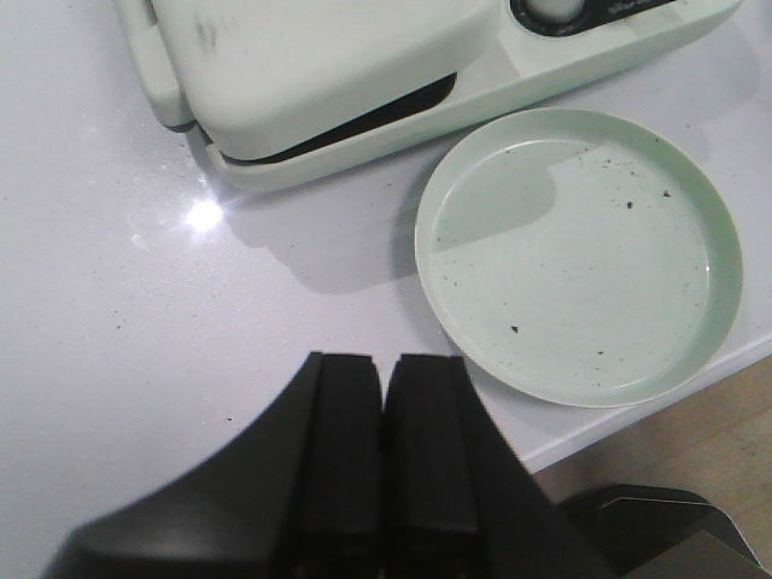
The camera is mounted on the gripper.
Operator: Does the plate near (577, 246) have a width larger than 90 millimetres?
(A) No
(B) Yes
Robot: B
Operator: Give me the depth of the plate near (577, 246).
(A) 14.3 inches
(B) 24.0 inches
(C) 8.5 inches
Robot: A
